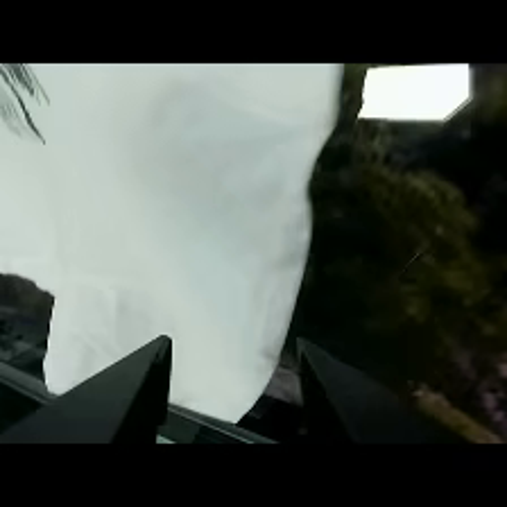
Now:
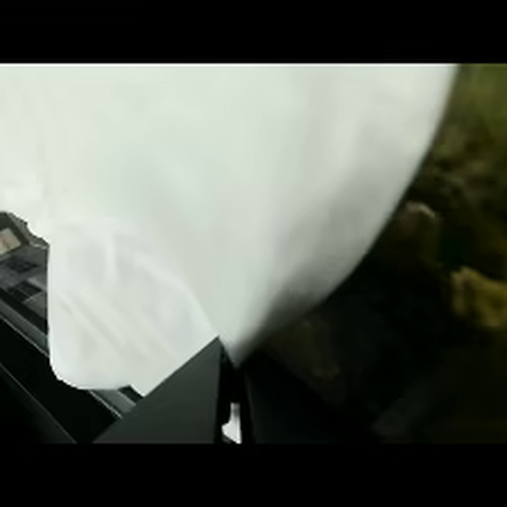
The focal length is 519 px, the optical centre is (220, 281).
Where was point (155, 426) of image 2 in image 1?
on the gripper
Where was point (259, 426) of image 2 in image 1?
on the gripper
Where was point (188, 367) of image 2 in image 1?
on the gripper
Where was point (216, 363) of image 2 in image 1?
on the gripper
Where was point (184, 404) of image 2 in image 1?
on the gripper
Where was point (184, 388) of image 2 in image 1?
on the gripper
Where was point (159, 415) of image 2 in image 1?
on the gripper
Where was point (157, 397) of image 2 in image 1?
on the gripper
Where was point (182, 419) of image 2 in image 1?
on the gripper
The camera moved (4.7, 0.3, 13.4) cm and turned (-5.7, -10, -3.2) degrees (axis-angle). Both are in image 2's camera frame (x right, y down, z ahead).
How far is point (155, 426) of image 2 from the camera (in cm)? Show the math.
Match in image 1: it moves with the camera, so can't triangulate
Depth ~ 10.0 cm
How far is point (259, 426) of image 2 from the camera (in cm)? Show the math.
Match in image 1: it moves with the camera, so can't triangulate
Depth ~ 12.0 cm
